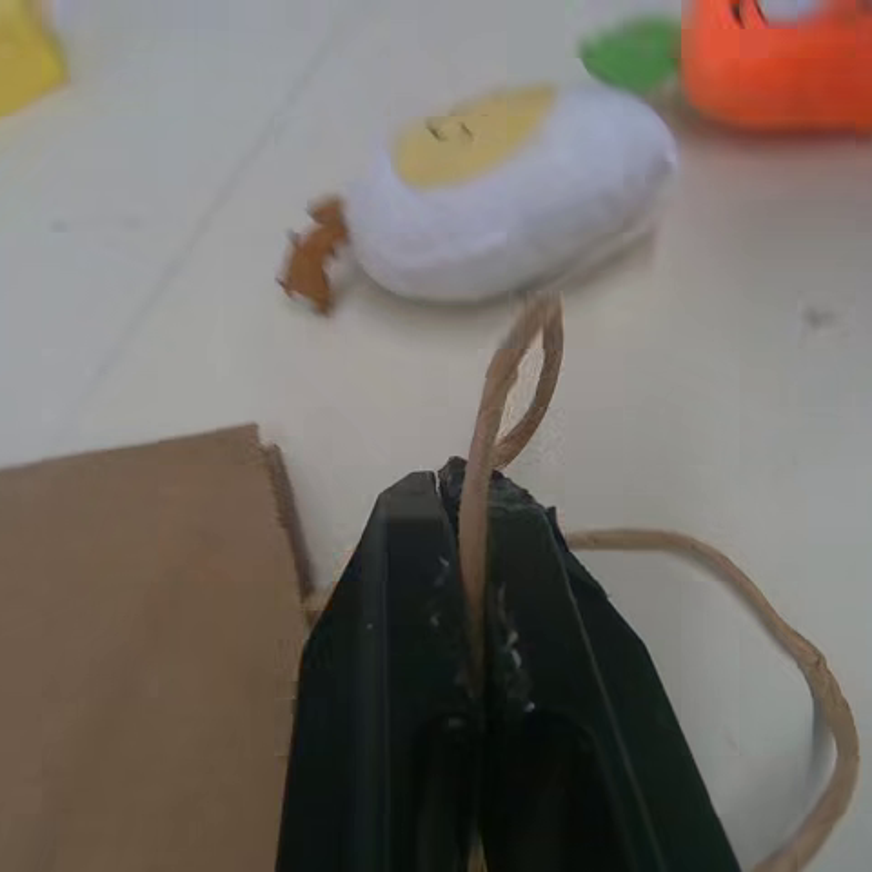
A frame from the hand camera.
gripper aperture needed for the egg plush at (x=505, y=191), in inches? 2.1 inches
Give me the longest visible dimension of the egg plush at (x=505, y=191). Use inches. 4.6 inches
